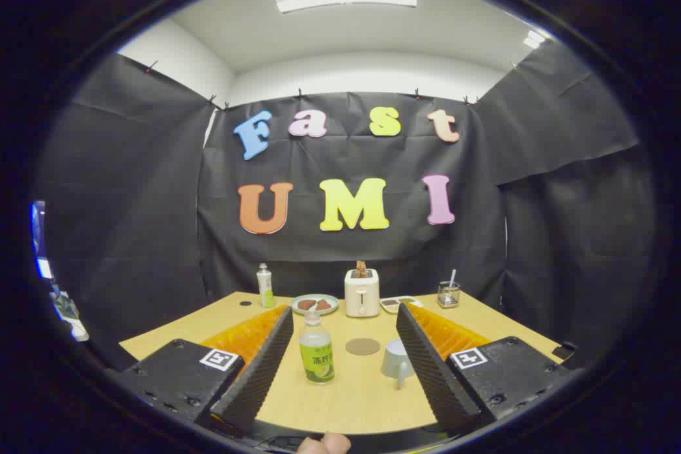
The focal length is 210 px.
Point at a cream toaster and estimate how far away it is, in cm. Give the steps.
Pixel: (361, 292)
Opposite edges: (344, 293), (379, 292)
Apparent size = sqrt((379 - 344)^2 + (293 - 292)^2) = 35 px
True size ≈ 12.1 cm
Depth = focal length * true size / apparent size = 210 * 12.1 / 35 = 72.6 cm
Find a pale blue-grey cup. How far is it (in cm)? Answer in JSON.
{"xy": [397, 362], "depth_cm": 31.6}
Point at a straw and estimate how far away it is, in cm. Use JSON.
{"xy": [452, 278], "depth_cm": 75.2}
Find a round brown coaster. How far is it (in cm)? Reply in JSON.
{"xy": [362, 347], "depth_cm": 47.6}
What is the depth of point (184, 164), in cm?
89.6
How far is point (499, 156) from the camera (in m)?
0.944
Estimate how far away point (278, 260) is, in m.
1.019
